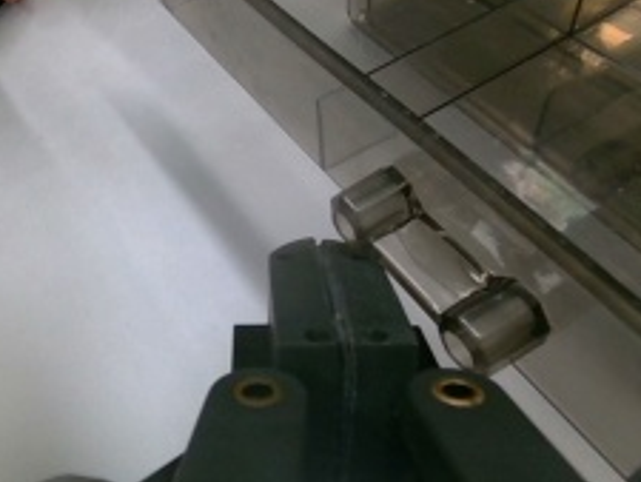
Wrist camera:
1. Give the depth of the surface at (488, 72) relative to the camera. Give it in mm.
200 mm.
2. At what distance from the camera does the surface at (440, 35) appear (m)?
0.207 m.
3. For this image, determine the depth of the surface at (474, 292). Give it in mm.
87 mm.
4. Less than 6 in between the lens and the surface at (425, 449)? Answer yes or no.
Yes.
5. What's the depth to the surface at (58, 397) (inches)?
5.3 in.
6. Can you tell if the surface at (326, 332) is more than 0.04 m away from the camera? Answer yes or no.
Yes.
